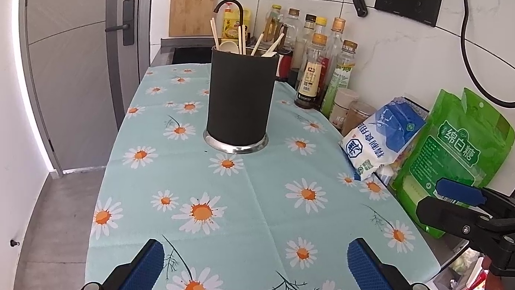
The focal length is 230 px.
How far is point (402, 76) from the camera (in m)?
0.367
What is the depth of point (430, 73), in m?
0.302
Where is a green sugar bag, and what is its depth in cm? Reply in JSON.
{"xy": [453, 147], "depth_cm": 25.9}
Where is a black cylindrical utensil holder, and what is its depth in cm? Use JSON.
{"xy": [242, 82], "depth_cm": 31.3}
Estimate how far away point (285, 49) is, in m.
0.664
